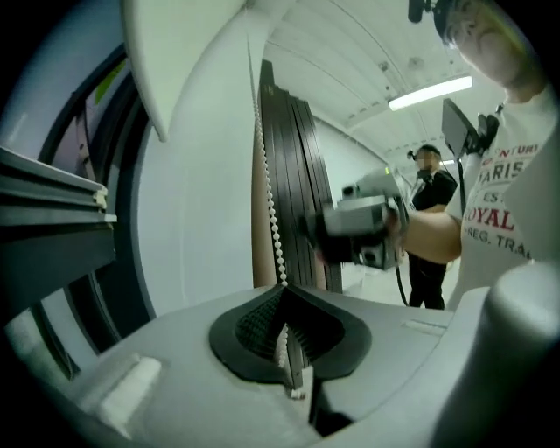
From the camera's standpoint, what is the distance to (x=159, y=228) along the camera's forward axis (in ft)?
0.705

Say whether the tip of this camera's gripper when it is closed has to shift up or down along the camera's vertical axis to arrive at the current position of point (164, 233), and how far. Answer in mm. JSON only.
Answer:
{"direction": "up", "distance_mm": 31}

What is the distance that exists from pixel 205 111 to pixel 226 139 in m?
0.099

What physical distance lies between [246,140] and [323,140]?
213.4cm

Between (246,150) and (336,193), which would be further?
(336,193)

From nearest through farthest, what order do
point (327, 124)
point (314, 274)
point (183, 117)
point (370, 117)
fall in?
point (183, 117), point (314, 274), point (370, 117), point (327, 124)

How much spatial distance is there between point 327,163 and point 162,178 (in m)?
2.182

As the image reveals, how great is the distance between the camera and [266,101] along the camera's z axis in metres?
0.418

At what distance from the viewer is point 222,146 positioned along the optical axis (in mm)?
271

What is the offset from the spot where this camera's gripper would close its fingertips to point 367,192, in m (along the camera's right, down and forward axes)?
(0.120, -0.098, 0.062)

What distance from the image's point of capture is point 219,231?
0.276 metres

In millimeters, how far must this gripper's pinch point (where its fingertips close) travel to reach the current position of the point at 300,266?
436

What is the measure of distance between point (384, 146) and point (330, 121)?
78.10 inches

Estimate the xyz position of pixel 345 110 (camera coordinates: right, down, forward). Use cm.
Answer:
(107.5, -187.3, 168.4)

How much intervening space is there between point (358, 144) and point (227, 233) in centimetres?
330.6

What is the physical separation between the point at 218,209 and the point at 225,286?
0.597ft

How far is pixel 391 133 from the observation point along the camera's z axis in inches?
79.05

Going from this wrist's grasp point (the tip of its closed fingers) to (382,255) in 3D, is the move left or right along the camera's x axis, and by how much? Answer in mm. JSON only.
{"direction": "right", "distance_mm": 139}

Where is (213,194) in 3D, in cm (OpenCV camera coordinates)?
(-14.7, -6.1, 26.9)

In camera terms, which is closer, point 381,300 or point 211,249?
point 211,249

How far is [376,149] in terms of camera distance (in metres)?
2.661

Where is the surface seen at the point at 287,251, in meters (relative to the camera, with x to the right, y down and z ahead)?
(0.022, 0.100, 0.445)

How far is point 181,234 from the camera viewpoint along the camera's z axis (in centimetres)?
23.8

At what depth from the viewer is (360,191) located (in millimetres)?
181

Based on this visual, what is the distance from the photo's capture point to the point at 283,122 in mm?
520

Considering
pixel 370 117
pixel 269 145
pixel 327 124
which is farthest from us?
pixel 327 124

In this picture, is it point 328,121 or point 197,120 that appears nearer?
point 197,120
